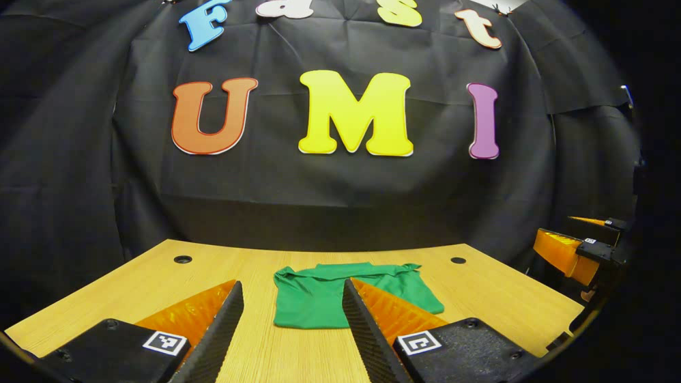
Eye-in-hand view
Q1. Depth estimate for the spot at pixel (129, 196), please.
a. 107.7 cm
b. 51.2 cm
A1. b

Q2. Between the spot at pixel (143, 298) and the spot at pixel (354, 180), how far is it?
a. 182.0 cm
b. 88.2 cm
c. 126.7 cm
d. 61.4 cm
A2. d

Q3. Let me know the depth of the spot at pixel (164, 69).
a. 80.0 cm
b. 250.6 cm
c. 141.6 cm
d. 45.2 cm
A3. d

